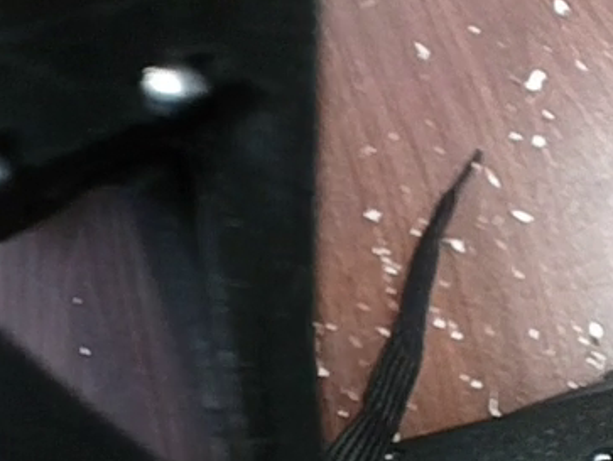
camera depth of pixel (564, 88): 171 mm.
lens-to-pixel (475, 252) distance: 165 mm.
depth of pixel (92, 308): 209 mm.
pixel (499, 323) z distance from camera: 155 mm.
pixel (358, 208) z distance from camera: 183 mm.
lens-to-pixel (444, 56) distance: 190 mm.
